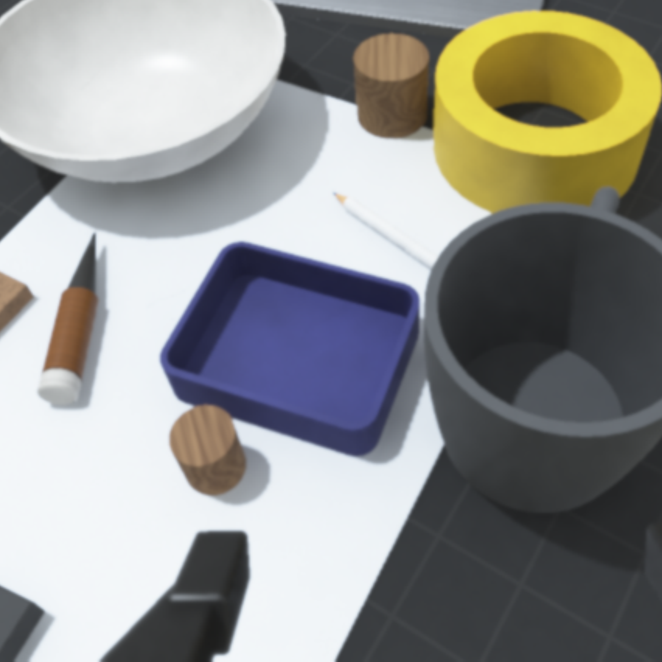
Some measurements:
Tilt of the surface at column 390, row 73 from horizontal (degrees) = 3 deg
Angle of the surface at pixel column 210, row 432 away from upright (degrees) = 90 deg
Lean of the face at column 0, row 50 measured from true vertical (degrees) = 19 deg
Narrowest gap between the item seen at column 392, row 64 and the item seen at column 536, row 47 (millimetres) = 8 mm
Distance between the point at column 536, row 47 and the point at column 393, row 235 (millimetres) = 137 mm
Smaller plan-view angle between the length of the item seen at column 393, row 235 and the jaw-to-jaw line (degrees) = 44 deg
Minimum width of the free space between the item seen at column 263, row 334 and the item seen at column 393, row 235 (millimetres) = 27 mm
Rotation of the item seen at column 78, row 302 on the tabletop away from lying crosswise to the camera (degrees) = 90 deg
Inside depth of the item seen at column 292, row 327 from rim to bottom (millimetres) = 22 mm
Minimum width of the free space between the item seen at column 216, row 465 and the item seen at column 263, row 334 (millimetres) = 9 mm
